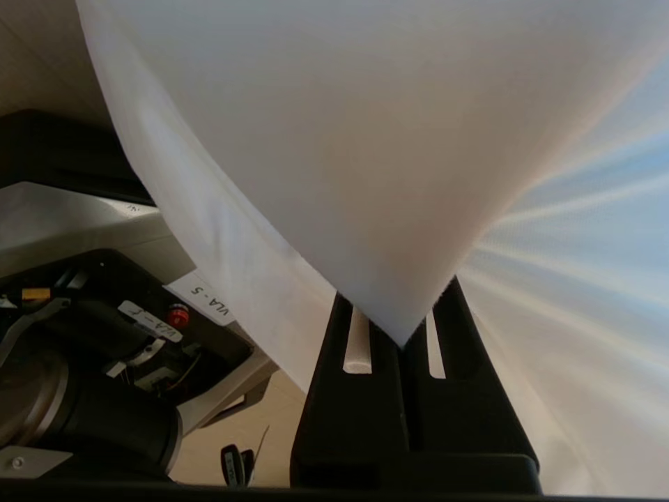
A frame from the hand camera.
> Please determine how far apart point <73, 69> and point <192, 362> are.
(1) 11 inches
(2) 17 inches
2
> Work out how far point <95, 270> is from the camera's viewpoint.
(1) 19 inches
(2) 9 inches
(3) 40 inches
(4) 4 inches
1
> Need to know the nearer one: point <7, 30> or point <10, 150>.
(1) point <7, 30>
(2) point <10, 150>
2
> is point <226, 329> more distant from the lens than point <192, 362>
(1) No
(2) Yes
1
